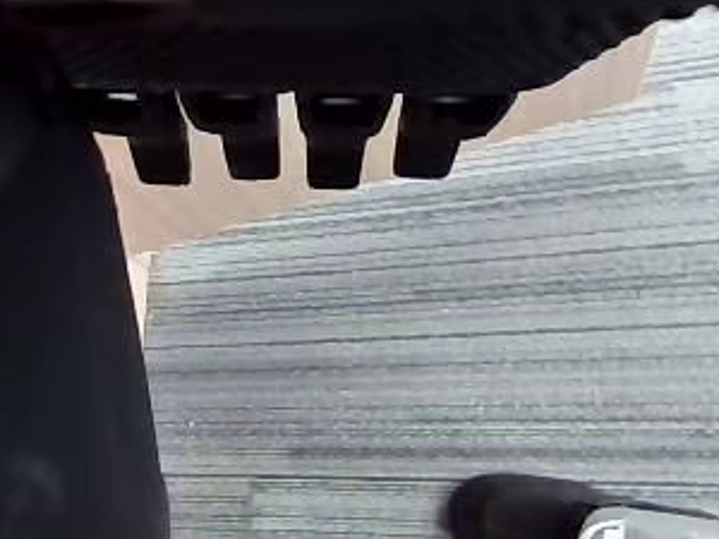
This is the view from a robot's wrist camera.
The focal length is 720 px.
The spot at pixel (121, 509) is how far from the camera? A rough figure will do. It's 6 centimetres away.
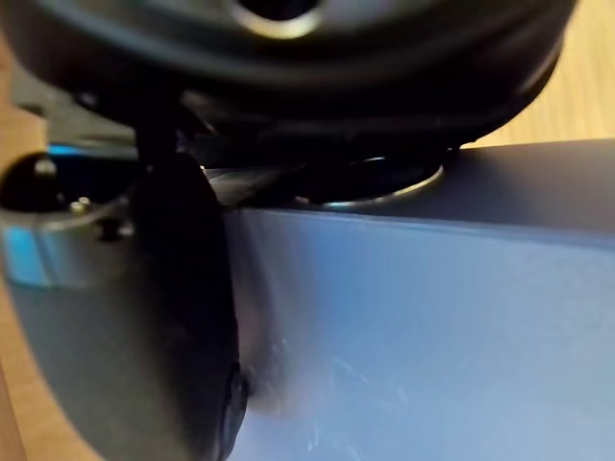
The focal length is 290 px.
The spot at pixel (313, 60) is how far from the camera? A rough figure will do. It's 4 centimetres away.
